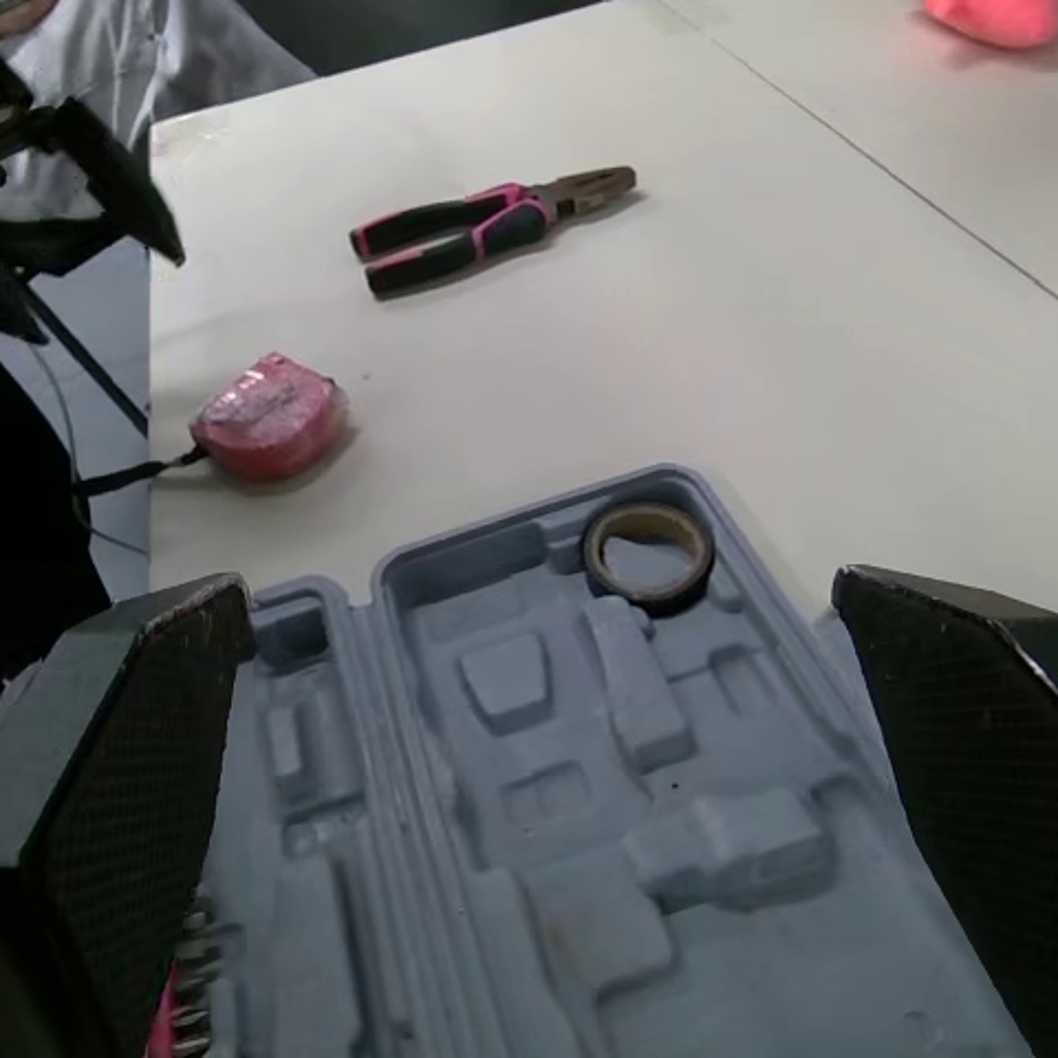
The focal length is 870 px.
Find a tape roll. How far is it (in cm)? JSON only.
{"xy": [644, 523], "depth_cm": 30.1}
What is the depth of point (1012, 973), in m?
0.071
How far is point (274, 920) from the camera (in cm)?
23.3
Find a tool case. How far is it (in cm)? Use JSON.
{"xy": [536, 816], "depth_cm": 24.2}
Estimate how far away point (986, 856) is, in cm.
7.5
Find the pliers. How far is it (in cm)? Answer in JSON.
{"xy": [501, 219], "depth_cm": 43.7}
